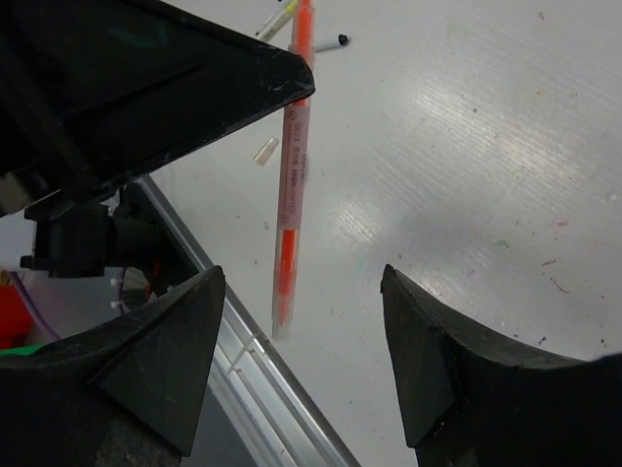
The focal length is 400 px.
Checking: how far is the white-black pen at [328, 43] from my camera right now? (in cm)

About 38.2 cm

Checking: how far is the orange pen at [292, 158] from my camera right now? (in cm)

About 15.3 cm

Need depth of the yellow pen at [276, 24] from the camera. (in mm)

About 422 mm

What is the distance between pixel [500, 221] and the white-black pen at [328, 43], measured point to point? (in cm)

About 23.5 cm

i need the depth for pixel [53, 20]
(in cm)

About 11.4 cm

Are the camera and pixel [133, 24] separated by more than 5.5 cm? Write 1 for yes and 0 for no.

1

